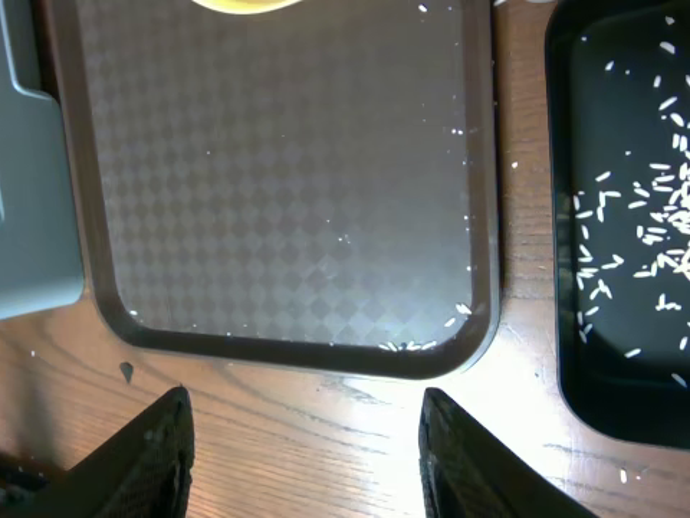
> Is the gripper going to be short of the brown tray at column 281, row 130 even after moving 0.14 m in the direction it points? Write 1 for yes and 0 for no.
1
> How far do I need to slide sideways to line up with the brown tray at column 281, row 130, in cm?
1.3 cm left to line up with the brown tray at column 281, row 130.
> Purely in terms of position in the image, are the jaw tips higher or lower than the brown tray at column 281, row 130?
In the image, the jaw tips appear lower than the brown tray at column 281, row 130.
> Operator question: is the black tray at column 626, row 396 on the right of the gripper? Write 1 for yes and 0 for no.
1
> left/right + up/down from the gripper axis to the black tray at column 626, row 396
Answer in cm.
To line the gripper up with the black tray at column 626, row 396 in its own frame, it should move 15.2 cm right and 7.8 cm down.
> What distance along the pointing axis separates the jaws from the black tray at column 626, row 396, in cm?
10.0 cm along the approach axis.
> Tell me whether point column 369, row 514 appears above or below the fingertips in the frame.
Point column 369, row 514 appears below the fingertips in the frame.
